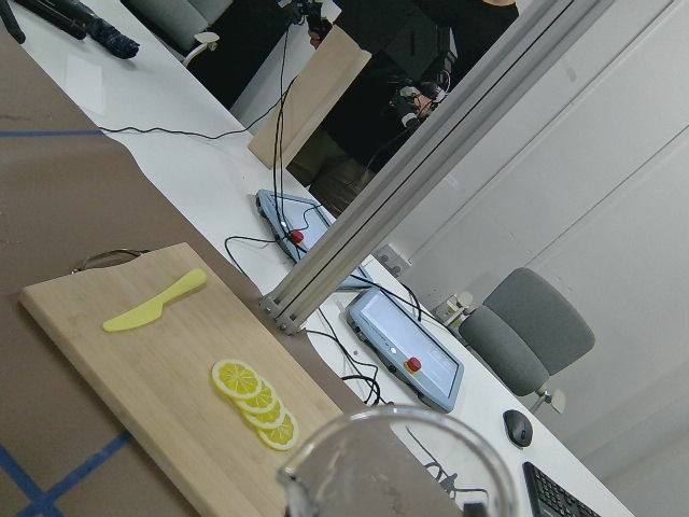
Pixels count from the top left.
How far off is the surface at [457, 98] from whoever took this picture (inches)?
~21.8 inches
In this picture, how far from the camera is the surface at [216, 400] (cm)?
~52.8 centimeters
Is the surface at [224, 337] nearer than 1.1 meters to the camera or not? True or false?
True
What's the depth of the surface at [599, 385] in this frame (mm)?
~2497 millimeters
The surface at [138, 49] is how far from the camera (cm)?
~124.7 centimeters
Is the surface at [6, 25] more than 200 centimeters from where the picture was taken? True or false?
False
